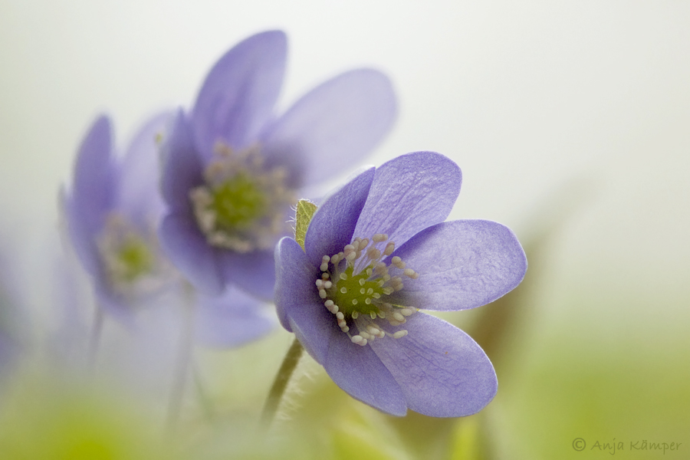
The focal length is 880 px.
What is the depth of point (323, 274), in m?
0.070
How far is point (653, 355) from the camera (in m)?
0.110
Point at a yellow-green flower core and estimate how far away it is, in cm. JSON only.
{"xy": [241, 201], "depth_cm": 9.0}
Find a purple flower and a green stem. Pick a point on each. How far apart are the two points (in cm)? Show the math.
Purple flower: at (390, 285), depth ≈ 7.3 cm
Green stem: at (182, 359), depth ≈ 8.6 cm
Offset in the image plane ≈ 2.1 cm
Depth offset = 8.6 − 7.3 = 1.3 cm
Straight-line distance = √(offset in the image plane² + depth offset²) = √(2.1² + 1.3²) = 2.5 cm
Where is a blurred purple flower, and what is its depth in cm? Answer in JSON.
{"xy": [259, 160], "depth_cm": 9.0}
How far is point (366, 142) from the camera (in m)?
0.091
